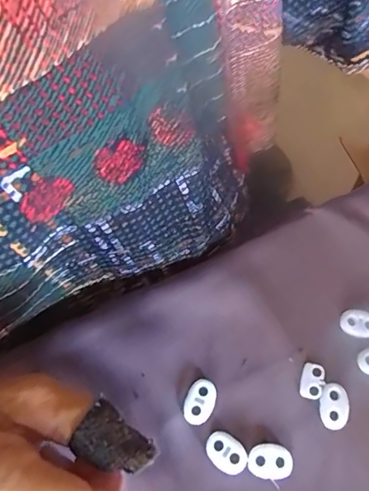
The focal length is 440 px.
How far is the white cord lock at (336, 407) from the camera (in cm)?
24.2
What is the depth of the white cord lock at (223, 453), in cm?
23.2
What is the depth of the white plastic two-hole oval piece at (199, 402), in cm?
24.3
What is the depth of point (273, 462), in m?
0.229
